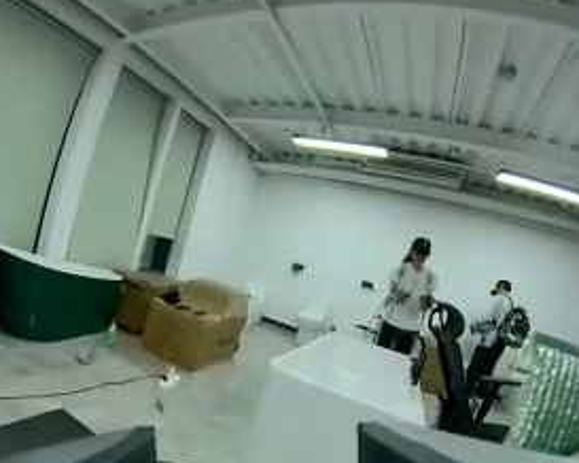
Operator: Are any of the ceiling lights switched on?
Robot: Yes, they are on
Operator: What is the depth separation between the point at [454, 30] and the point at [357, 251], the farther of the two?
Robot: 9.0 feet.
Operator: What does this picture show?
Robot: A white room with a metal ceiling, where two people in dark caps stand near some equipment, with a green tub, cardboard boxes and a large white object around them.
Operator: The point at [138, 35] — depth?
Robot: 8.7 feet.
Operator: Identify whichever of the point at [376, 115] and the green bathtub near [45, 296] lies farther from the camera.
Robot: The point at [376, 115].
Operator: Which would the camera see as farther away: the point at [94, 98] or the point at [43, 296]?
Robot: The point at [94, 98].
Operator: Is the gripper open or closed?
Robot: Open
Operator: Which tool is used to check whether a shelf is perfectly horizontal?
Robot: A spirit level
